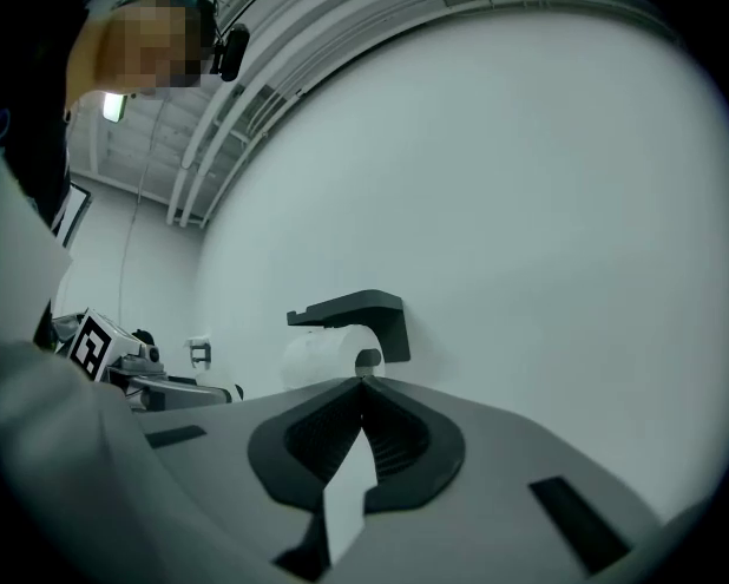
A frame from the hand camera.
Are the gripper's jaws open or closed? The gripper's jaws look closed at the tips.
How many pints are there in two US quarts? There are four pints in two US quarts.
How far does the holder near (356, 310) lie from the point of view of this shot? 21.4 cm
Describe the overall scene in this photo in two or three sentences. A wide-angle camera looks over a grey and black gripper toward a large pale wall, where a dark bracket holds a white roll. On the left are some equipment with a black-and-white square marker and part of a person whose face is pixelated. Pipes and a bright light can be seen along the ceiling.
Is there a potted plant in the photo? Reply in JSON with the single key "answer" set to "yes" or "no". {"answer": "no"}
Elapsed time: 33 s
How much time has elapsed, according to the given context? The elapsed time is 33 seconds.
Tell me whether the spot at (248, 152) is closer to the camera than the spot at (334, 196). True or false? false
